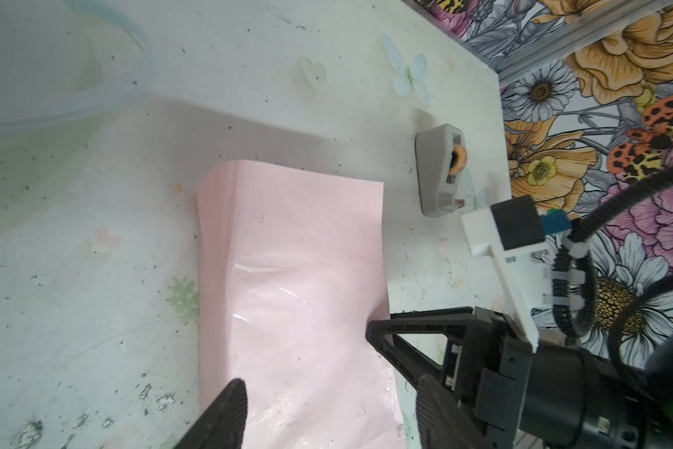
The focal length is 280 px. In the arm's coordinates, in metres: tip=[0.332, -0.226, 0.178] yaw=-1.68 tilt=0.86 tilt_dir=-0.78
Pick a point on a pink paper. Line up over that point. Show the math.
Pink paper: at (292, 283)
Spot straight below the gripper: (242, 350)
Error right in the image ~ 0.031 m
Error up in the image ~ 0.038 m
Image right, in the arm's axes = (cos(yaw), sin(yaw)) = (cos(-1.68), sin(-1.68)) = (-0.109, -0.994)
Image up, in the arm's axes = (-sin(yaw), cos(yaw)) = (0.994, -0.109)
Move = error right * image right + error up * image up = 0.031 * (-0.109, -0.994) + 0.038 * (0.994, -0.109) = (0.034, -0.035) m
Target = tip + move = (0.332, -0.226) + (0.034, -0.035) = (0.366, -0.261) m
Length of the move = sqrt(0.034**2 + (-0.035)**2) = 0.049 m
Lined up before the move (within 0.02 m)? 0.049 >= 0.02, so no
